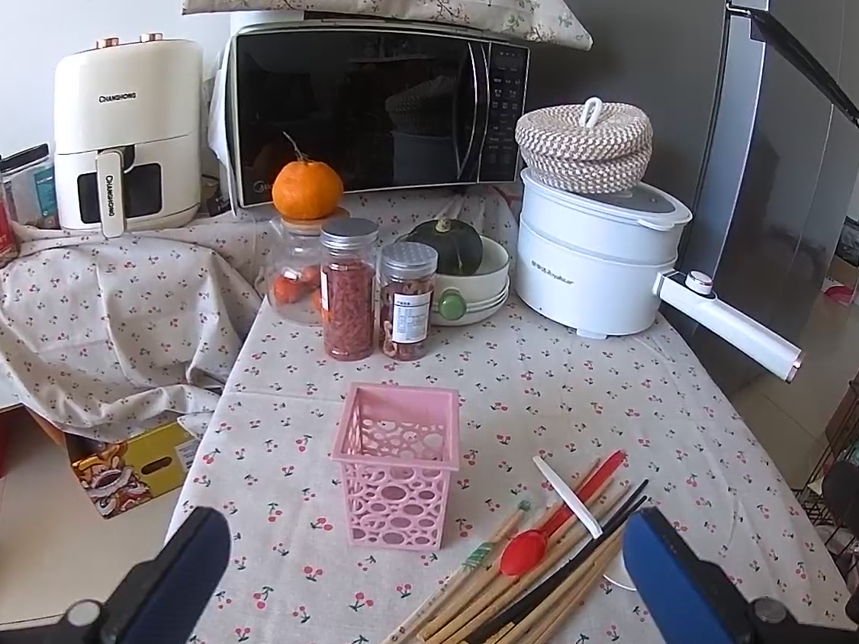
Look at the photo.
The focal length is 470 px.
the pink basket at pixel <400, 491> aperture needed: 6.8 cm
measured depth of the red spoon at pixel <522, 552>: 32.4 cm
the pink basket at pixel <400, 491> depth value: 29.1 cm
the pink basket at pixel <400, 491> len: 11.8 cm
